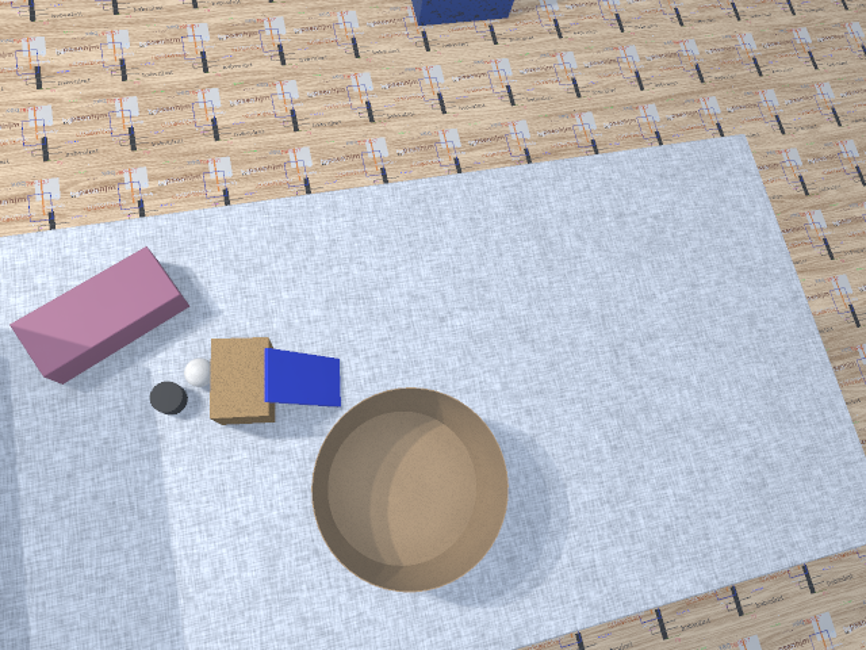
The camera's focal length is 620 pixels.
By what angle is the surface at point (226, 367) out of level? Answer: 0 degrees
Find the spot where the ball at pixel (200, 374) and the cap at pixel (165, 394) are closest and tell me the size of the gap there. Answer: 0.3 inches
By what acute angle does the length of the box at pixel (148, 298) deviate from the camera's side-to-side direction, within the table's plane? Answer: 37 degrees
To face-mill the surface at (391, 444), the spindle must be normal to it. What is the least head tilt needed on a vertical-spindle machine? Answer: 0 degrees
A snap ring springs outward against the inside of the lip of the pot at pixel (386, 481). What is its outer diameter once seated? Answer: 7.5 inches
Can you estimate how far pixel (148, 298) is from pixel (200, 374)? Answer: 3.8 inches
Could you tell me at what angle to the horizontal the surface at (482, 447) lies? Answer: 81 degrees
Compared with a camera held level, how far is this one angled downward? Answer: 73 degrees
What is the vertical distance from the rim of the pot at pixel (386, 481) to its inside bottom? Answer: 3.4 inches
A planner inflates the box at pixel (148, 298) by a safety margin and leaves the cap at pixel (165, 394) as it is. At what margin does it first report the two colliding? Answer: 2.5 inches
